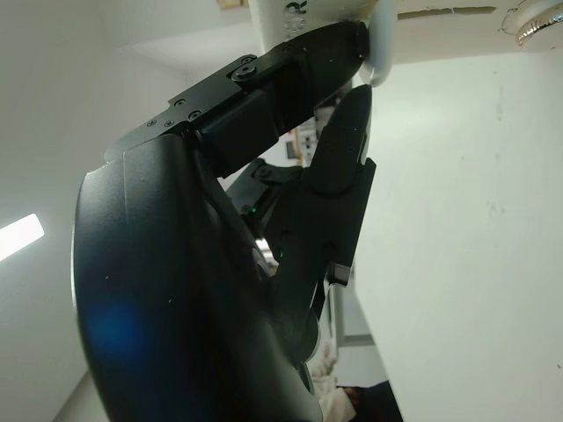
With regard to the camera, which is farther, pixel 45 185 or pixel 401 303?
pixel 45 185

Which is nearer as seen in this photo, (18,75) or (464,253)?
(464,253)

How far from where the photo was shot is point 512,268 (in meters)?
0.213

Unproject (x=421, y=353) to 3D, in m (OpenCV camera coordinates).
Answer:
(0.244, 0.249, 0.431)

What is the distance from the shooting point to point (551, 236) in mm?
174

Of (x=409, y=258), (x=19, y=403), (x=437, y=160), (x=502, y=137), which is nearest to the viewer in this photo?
(x=502, y=137)

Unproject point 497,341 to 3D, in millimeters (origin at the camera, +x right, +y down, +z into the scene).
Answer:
(211, 130, 243)

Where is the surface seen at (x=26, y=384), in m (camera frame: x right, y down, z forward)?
(-2.366, 1.723, 2.380)

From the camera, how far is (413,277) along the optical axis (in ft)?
1.367

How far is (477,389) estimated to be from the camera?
0.283 m

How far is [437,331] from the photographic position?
36.3cm

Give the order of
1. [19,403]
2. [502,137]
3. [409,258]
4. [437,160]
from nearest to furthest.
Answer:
[502,137] → [437,160] → [409,258] → [19,403]

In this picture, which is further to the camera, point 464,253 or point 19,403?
point 19,403

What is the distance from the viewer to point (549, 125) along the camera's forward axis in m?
0.163

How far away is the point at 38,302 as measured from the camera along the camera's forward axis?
2488 mm

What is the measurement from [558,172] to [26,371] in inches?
146.83

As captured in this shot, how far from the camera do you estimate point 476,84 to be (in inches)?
8.68

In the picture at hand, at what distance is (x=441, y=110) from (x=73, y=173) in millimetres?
3452

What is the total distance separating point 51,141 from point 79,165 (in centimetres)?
33.8

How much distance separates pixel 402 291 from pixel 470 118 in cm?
34.7

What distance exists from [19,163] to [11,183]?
0.201 meters

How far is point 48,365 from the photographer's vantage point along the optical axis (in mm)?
2567

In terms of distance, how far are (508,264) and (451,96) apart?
0.533ft
